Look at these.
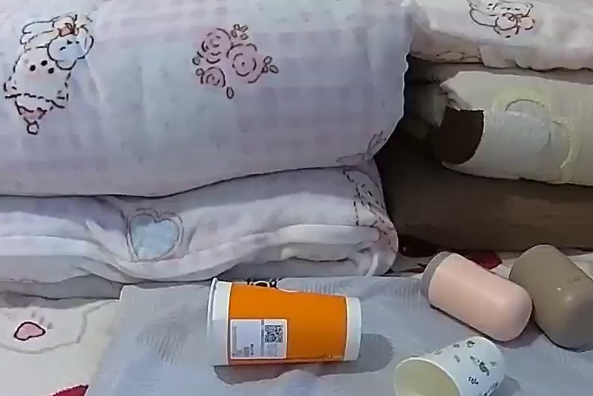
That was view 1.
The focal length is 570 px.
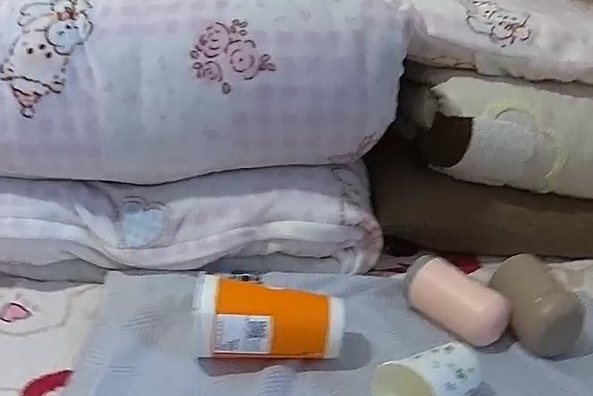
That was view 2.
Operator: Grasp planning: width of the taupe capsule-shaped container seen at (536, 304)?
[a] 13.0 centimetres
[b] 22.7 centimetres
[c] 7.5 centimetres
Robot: c
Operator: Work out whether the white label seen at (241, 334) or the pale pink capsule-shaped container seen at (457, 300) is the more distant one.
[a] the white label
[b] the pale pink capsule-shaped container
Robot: b
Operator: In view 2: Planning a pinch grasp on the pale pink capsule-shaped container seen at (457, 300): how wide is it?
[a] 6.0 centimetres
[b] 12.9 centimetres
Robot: a
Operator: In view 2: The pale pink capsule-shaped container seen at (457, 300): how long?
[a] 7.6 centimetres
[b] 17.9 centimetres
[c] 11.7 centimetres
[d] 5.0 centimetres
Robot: c
